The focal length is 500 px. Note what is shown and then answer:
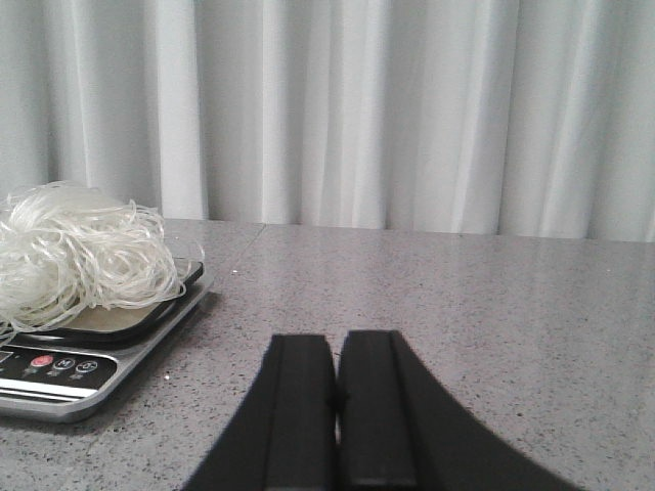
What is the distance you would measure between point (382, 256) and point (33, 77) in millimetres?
555

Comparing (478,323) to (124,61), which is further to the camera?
(124,61)

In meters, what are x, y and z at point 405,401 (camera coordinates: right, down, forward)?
(0.013, 0.027, 0.082)

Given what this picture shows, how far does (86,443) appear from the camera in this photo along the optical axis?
0.892 ft

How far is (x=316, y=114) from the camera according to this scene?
2.317 feet

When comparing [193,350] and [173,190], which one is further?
[173,190]

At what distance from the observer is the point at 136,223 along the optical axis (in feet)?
1.204

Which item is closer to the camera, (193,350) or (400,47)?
(193,350)

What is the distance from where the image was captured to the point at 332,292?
0.488 metres

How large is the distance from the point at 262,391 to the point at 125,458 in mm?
219

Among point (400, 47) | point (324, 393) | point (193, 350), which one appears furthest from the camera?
point (400, 47)

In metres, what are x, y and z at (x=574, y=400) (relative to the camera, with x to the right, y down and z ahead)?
(0.160, 0.107, 0.326)

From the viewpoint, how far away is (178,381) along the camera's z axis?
0.330 metres

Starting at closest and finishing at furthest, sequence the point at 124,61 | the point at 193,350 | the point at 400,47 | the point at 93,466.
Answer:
the point at 93,466
the point at 193,350
the point at 400,47
the point at 124,61

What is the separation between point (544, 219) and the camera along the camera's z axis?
2.322 ft

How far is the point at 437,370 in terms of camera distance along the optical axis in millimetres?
355

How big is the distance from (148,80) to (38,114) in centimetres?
16.8

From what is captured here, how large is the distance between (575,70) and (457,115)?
5.92 inches

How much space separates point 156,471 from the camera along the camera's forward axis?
0.254 meters

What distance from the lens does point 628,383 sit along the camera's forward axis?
348 millimetres

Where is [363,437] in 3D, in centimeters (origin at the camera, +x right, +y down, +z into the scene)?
(0.6, 3.0, 7.6)

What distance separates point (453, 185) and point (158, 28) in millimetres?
457

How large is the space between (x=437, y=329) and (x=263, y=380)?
0.347 m
